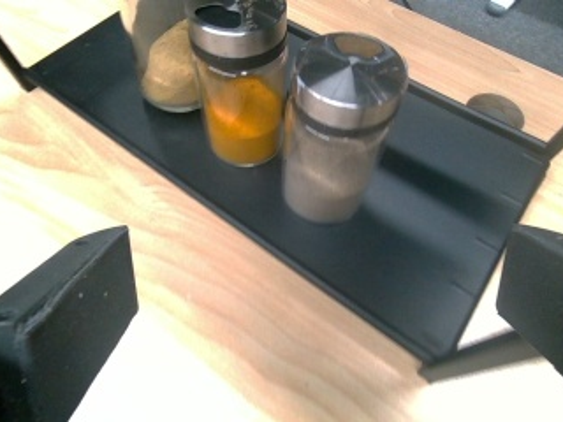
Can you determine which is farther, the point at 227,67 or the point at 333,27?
the point at 333,27

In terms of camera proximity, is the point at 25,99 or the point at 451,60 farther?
the point at 451,60

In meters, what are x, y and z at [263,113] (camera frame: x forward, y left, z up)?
(0.252, 0.012, 0.064)

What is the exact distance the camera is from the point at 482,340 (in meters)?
0.174

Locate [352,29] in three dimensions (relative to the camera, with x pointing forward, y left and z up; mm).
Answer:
(392, -73, 187)

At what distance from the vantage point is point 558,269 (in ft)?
0.247

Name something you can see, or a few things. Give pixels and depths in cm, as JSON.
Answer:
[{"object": "grey-lidded spice jar", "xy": [335, 132], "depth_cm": 20.5}]

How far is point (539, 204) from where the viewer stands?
0.970ft

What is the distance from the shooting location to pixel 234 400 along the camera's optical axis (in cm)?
22.4

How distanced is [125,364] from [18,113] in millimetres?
238

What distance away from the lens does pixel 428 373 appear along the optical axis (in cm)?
22.5

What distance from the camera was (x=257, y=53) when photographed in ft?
0.702

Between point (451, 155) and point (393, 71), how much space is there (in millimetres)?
136

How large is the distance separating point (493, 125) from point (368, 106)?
0.603 ft

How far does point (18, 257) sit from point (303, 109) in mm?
219

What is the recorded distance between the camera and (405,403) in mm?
226

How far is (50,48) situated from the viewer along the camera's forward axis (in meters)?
0.364

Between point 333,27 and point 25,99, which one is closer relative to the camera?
point 25,99
